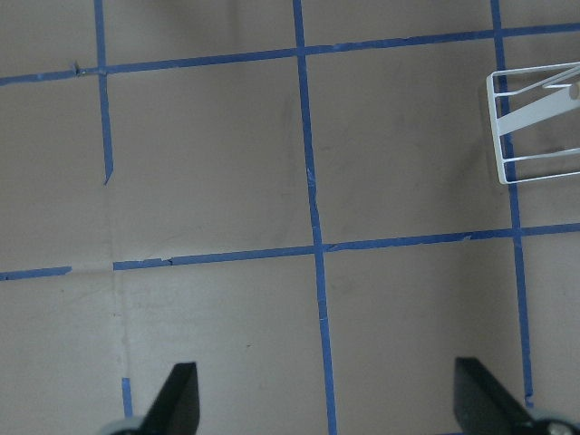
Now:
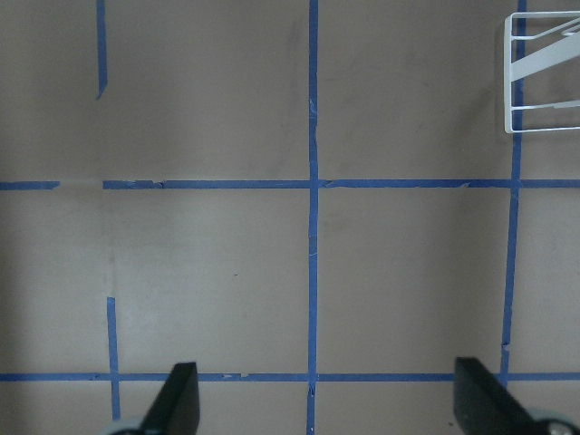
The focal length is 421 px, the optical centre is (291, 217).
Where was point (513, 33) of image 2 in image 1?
[495, 91]
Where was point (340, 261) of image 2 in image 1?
[351, 323]
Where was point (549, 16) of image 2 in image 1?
[528, 72]
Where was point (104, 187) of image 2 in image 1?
[114, 268]
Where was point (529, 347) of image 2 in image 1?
[553, 396]
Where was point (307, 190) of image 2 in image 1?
[312, 256]
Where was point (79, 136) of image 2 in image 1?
[88, 221]
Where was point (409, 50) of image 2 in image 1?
[398, 114]
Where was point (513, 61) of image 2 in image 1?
[499, 116]
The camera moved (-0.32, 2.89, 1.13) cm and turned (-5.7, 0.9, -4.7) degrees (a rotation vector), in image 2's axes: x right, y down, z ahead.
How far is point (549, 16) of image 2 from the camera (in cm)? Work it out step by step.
Same point in image 1: (528, 72)
Lens distortion: small
With the camera's turn undone = (528, 72) rotated by (5.7, -0.9, 4.7) degrees = (541, 46)
Disparity in y = 46 - 16 = 30 px
Pixels from centre = 46 - 217 = -171 px
Depth = (focal length · move down - pixels from centre · move ahead) / disparity = (421 · 2.89 - (-171) · 1.13) / 30 = (1216.69 - (-193.23)) / 30 = 1409.92 / 30 = 47.0 cm
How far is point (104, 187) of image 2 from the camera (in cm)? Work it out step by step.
Same point in image 1: (114, 268)
Lens distortion: small
With the camera's turn undone = (114, 268) rotated by (5.7, -0.9, 4.7) degrees = (105, 211)
Disparity in y = 211 - 187 = 24 px
Pixels from centre = 211 - 217 = -6 px
Depth = (focal length · move down - pixels from centre · move ahead) / disparity = (421 · 2.89 - (-6) · 1.13) / 24 = (1216.69 - (-6.78)) / 24 = 1223.47 / 24 = 51.0 cm
